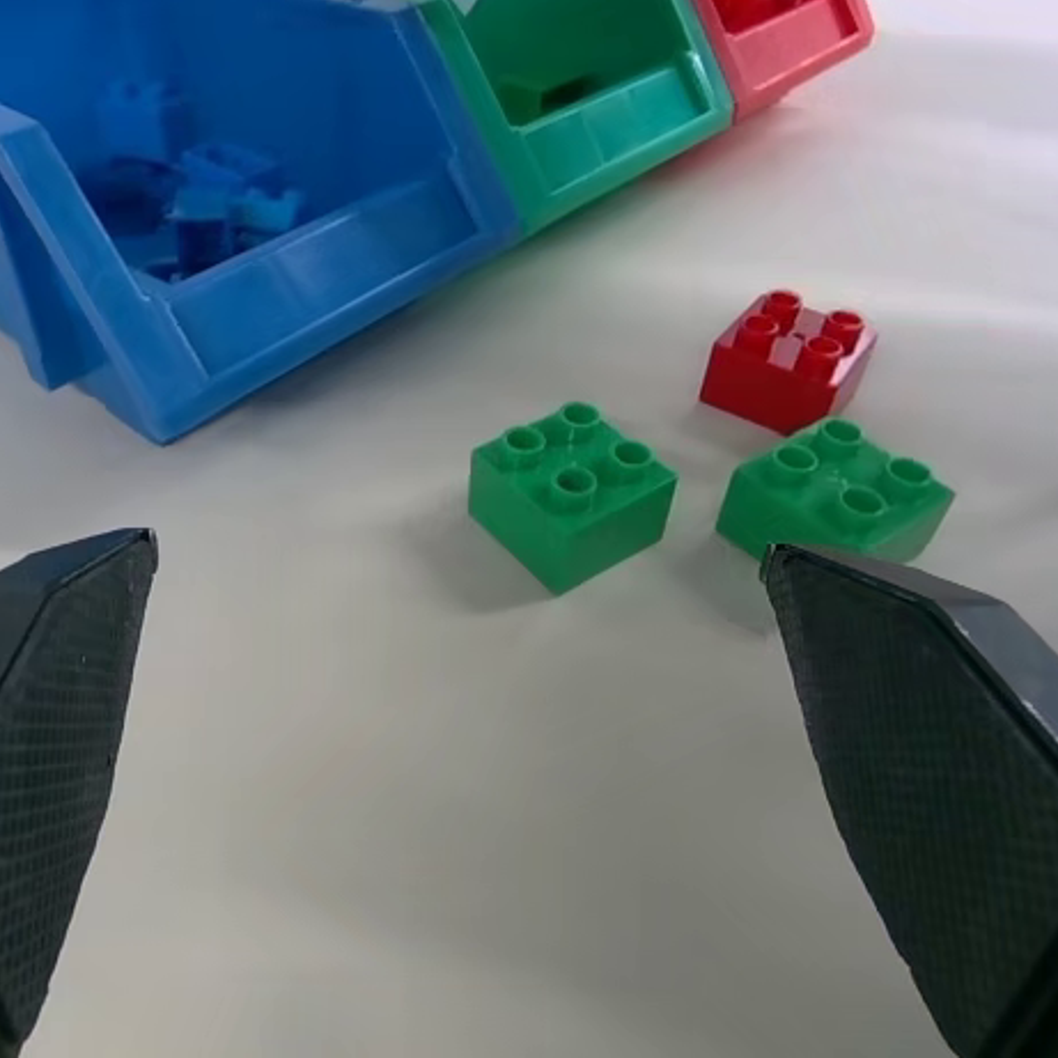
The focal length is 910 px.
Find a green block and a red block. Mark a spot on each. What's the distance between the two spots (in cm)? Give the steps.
Green block: at (570, 494), depth ≈ 18.8 cm
Red block: at (790, 363), depth ≈ 23.1 cm
Difference in the image plane ≈ 7.4 cm
Depth difference = 23.1 - 18.8 = 4.3 cm
Total distance = sqrt(difference in the image plane^2 + depth difference^2) = sqrt(7.4^2 + 4.3^2) = 8.6 cm
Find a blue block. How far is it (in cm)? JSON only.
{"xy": [19, 242], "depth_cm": 21.2}
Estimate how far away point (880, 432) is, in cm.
23.4
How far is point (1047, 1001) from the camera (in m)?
0.061
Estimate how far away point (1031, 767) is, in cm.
6.2
